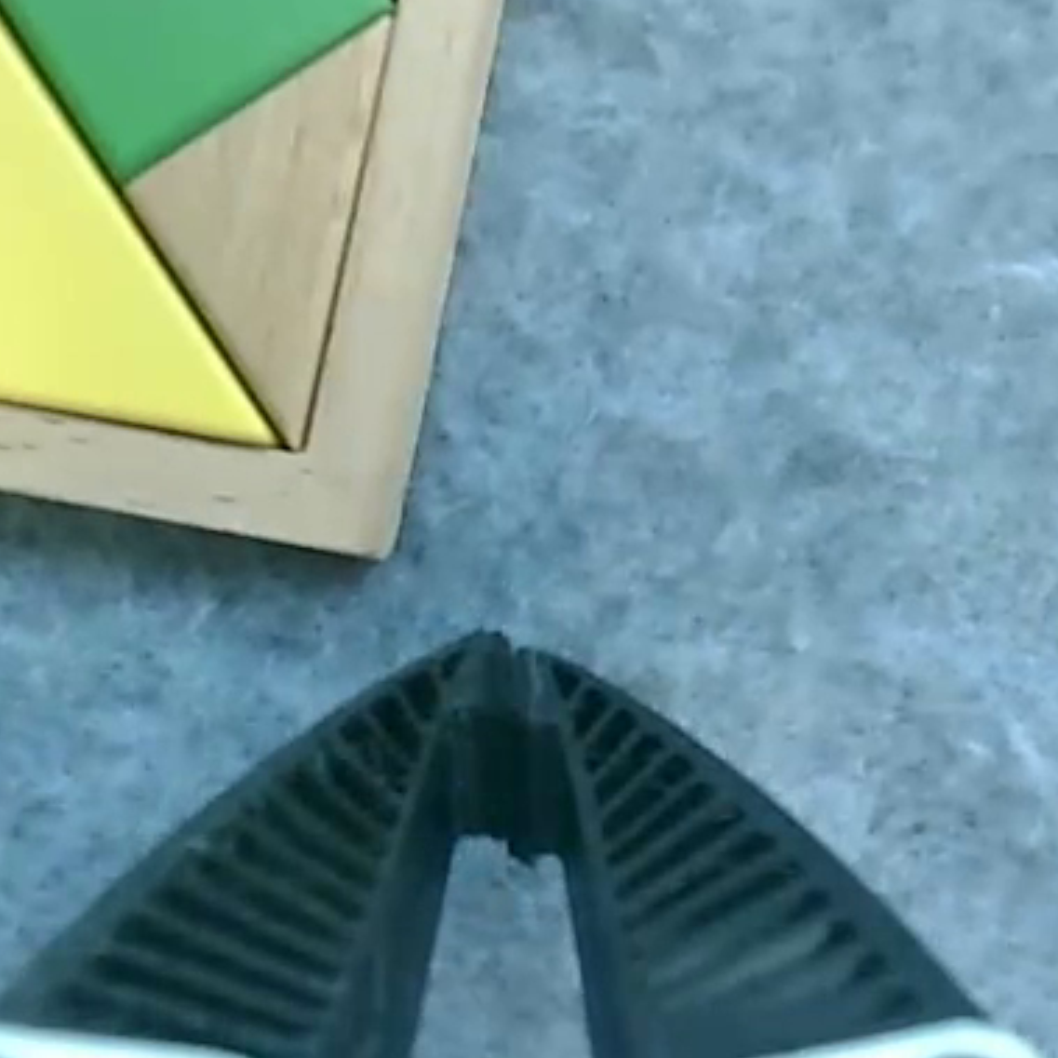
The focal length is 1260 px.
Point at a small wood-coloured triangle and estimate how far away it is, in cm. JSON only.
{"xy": [266, 227], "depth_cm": 13.4}
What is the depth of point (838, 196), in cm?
14.0
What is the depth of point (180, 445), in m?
0.131
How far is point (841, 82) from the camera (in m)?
0.141
